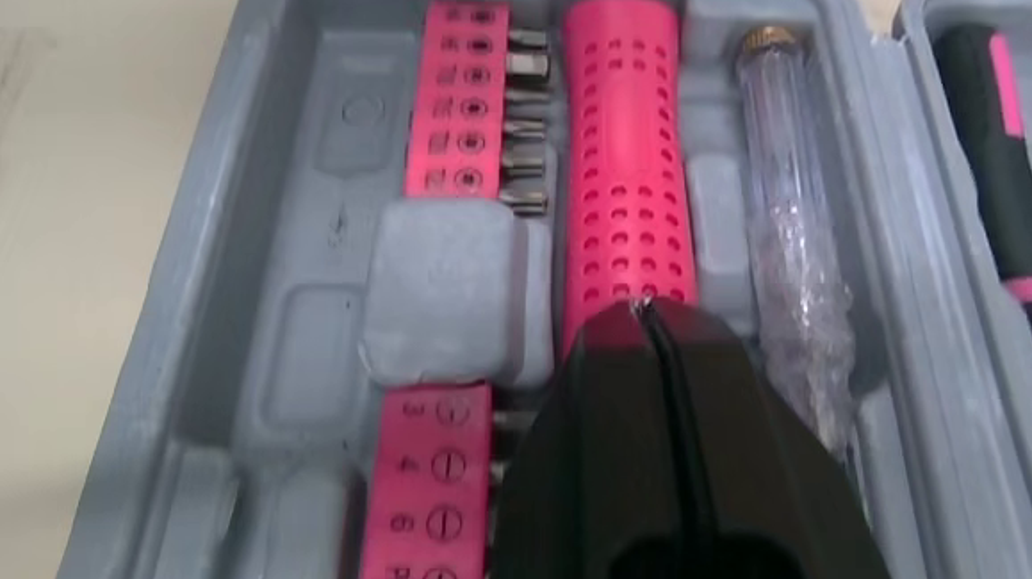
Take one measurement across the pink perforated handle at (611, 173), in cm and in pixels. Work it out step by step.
True span ≈ 2.0 cm
Edge pixels: (569, 173), (683, 173)
Span in pixels = 683 − 569 = 114 px
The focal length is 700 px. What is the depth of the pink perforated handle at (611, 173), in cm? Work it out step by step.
Distance = focal length × true span / span in pixels = 700 × 2.0 / 114 = 12.3 cm
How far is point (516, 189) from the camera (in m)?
0.12
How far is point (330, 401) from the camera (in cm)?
11.3
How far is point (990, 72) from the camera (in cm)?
13.2
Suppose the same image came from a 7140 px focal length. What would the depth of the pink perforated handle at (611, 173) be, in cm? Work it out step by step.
Distance = focal length × true span / span in pixels = 7140 × 2.0 / 114 = 125.3 cm
